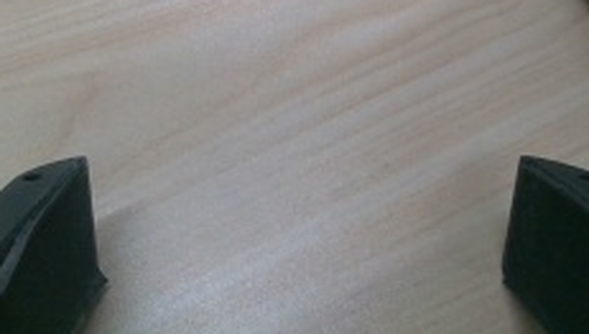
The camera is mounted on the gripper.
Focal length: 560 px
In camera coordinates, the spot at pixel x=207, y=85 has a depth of 13cm.
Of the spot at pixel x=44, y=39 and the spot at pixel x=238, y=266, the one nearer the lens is the spot at pixel x=238, y=266.
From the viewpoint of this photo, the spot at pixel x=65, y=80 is 13cm away.
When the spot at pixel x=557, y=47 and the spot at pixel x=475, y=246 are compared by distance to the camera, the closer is the spot at pixel x=475, y=246.
